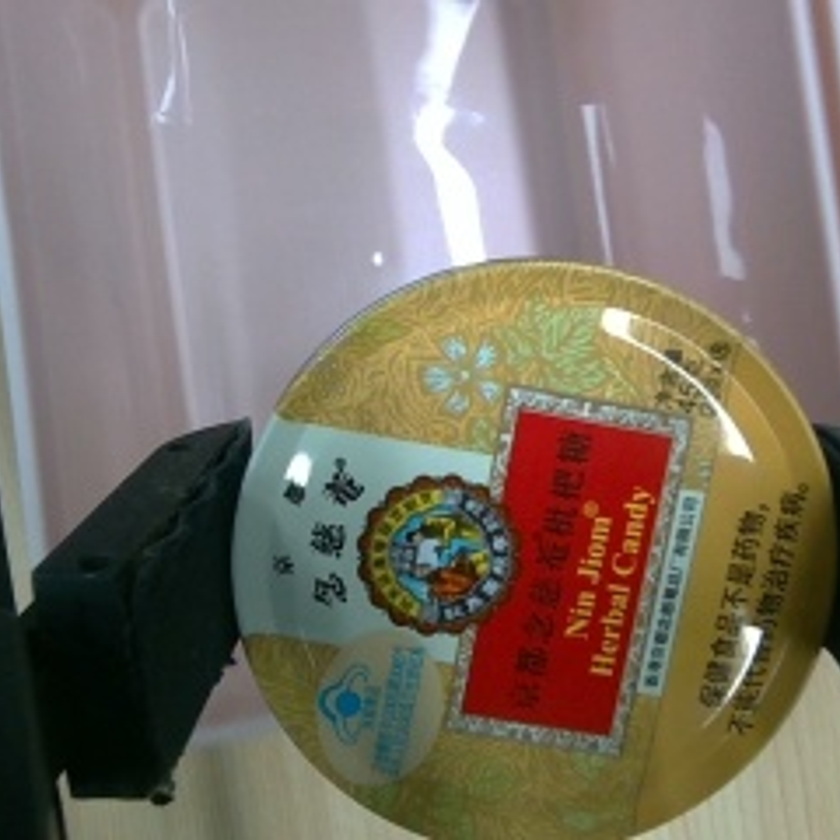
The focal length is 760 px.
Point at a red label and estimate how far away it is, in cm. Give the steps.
Position in the image: (586, 481)
Edge pixels: (539, 723), (595, 424)
Apparent span = √((595 - 539)² + (723 - 424)²) = 304 px
True span ≈ 3.4 cm
Distance = focal length · true span / apparent span = 760 · 3.4 / 304 = 8.5 cm
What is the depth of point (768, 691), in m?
0.085
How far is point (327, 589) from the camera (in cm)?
8.4
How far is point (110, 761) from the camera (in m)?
0.068
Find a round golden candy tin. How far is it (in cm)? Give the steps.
Position in the image: (537, 519)
Edge pixels: (236, 549), (831, 549)
Apparent span = 831 - 236 = 595 px
True span ≈ 6.6 cm
Distance = focal length · true span / apparent span = 760 · 6.6 / 595 = 8.4 cm
